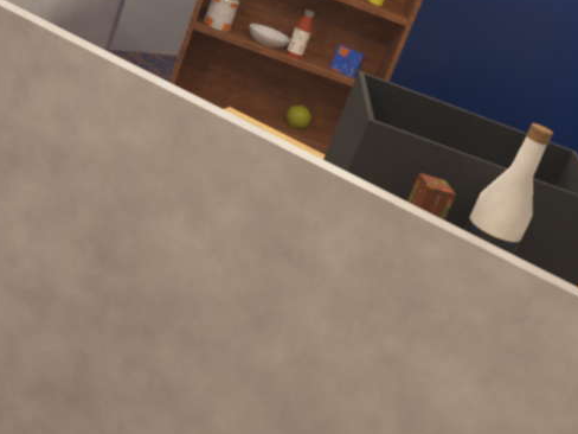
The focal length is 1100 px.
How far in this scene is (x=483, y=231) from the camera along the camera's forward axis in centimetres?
145.8

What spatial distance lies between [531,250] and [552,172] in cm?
26.6

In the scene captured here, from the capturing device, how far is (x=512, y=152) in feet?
5.77

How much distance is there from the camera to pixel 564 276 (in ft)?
5.13

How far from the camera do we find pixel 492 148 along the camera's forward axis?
1.76m

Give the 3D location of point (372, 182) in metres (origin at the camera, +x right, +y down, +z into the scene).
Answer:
(0.115, -0.048, 1.512)

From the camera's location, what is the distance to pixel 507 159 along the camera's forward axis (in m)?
1.76

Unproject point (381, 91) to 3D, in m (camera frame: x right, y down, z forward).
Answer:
(0.146, -0.197, 1.723)

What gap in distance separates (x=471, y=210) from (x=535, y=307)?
2.086 feet

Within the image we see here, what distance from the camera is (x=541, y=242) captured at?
5.067 ft

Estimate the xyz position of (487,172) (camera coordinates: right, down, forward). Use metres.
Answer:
(0.274, -0.061, 1.505)

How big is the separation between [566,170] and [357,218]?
2.967 ft

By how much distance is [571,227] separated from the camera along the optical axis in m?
1.53

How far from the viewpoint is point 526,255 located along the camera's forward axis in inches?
61.11

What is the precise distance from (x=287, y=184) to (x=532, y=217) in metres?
0.67

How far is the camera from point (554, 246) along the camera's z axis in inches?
60.88
